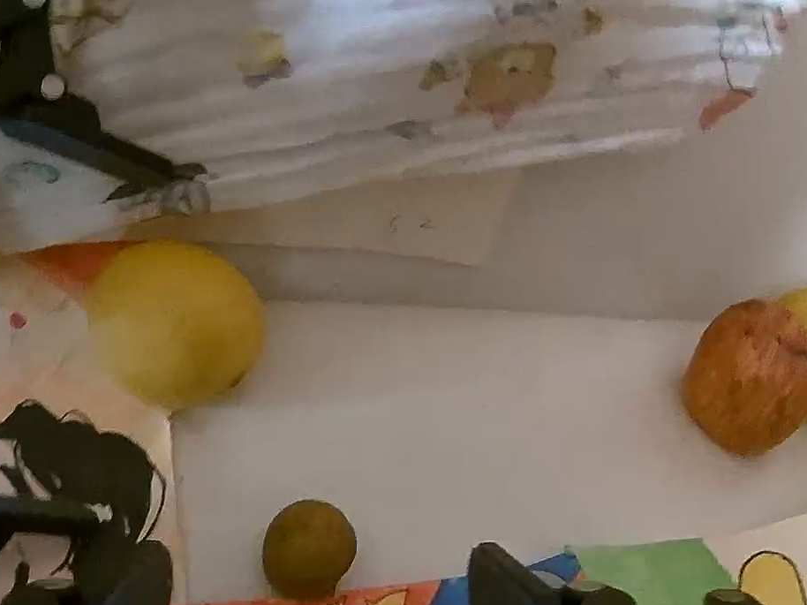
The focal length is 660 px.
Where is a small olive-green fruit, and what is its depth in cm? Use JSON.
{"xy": [309, 548], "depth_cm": 17.9}
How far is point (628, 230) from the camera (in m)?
0.258
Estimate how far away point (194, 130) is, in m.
0.187
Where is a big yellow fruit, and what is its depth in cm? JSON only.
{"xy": [178, 321], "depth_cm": 19.7}
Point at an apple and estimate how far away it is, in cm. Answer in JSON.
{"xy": [755, 376], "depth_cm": 22.4}
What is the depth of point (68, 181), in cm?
19.5
